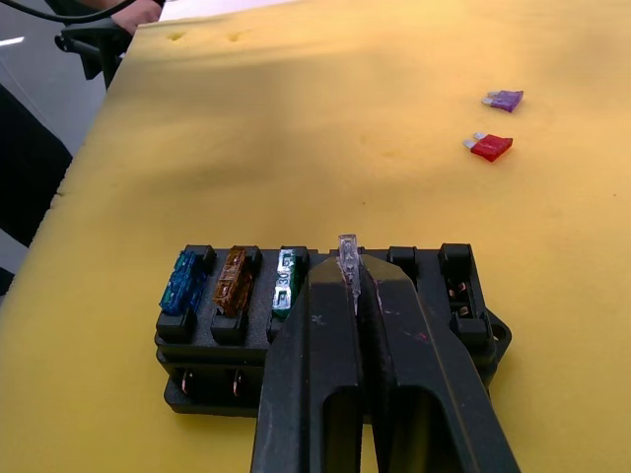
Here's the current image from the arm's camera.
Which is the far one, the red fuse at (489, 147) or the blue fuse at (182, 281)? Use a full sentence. Of the red fuse at (489, 147) and the blue fuse at (182, 281), the one sitting further away is the red fuse.
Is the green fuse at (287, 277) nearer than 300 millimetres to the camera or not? yes
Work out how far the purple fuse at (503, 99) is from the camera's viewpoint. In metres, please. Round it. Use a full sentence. Seen from the camera, the purple fuse at (503, 99) lies at a depth of 0.22 metres.
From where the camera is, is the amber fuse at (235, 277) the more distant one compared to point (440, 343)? yes
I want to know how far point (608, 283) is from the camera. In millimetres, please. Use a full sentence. Seen from the camera, point (608, 283) lies at a depth of 137 millimetres.
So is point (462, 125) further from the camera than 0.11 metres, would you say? yes
